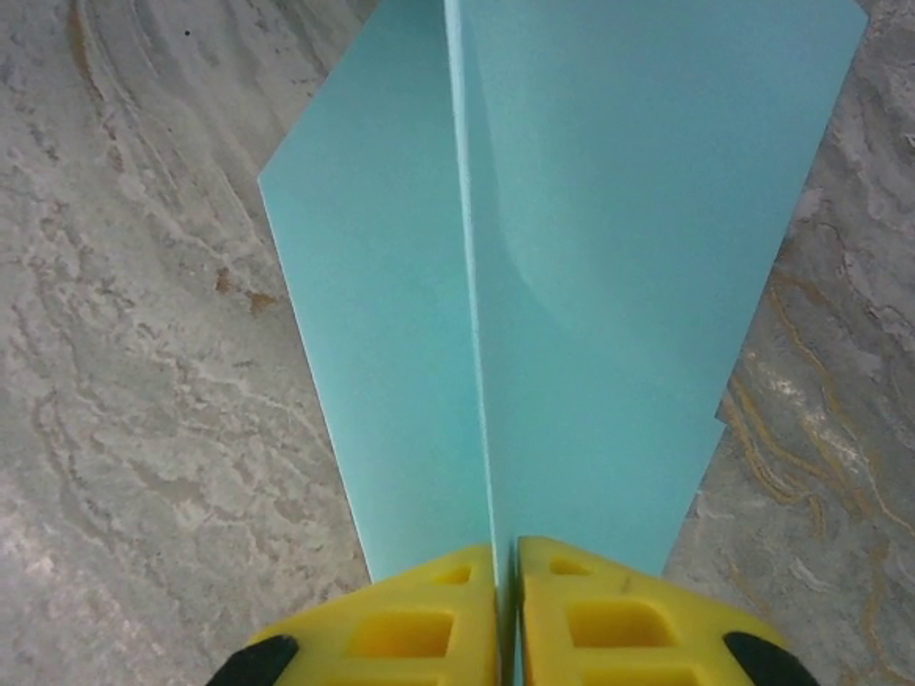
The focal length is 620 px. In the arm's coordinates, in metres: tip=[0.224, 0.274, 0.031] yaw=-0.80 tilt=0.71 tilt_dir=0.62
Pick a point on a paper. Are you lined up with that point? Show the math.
Paper: at (611, 244)
Spot straight below the gripper: (499, 561)
Error right in the picture ≈ 0.022 m
Error up in the picture ≈ 0.059 m
Picture right, in the arm's axes = (cos(yaw), sin(yaw)) = (cos(-0.80), sin(-0.80)) = (0.697, -0.717)
Picture up, in the arm's axes = (-sin(yaw), cos(yaw)) = (0.717, 0.697)
Move = error right × picture right + error up × picture up = 0.022 × (0.697, -0.717) + 0.059 × (0.717, 0.697) = (0.058, 0.025) m
Target = tip + move = (0.224, 0.274) + (0.058, 0.025) = (0.282, 0.299) m
Length of the move = √(0.058² + 0.025²) = 0.063 m
Lined up (within 0.02 m)? 0.063 ≥ 0.02, so no
